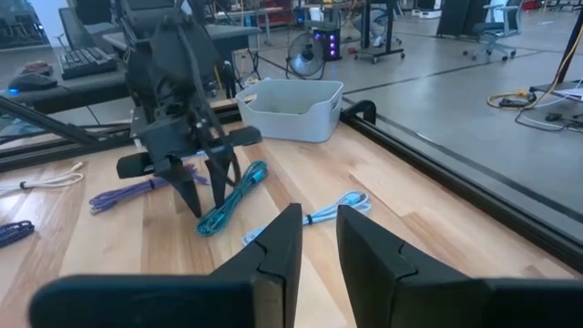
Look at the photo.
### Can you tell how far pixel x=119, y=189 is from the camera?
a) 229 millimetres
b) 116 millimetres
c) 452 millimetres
c

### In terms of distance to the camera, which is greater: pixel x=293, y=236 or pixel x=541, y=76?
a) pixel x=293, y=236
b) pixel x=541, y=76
b

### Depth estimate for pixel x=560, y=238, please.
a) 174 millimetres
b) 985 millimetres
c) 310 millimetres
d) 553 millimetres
c

